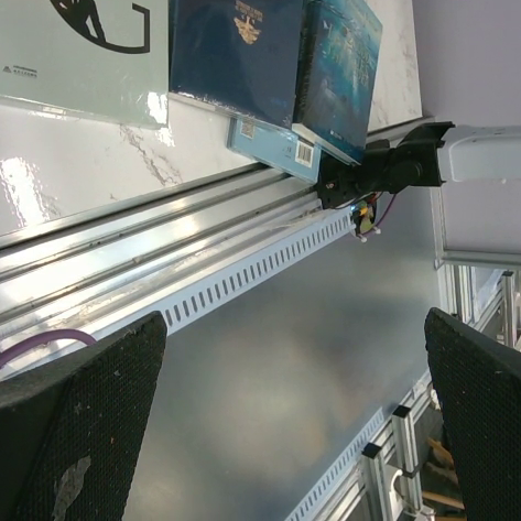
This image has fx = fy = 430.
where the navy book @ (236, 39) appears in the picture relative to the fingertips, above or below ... Above.
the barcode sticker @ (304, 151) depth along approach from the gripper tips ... 15.0 inches.
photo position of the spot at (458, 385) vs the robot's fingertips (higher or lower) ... Lower.
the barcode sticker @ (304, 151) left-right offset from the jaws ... 0.4 inches to the right.
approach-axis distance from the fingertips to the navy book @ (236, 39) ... 14.6 inches.
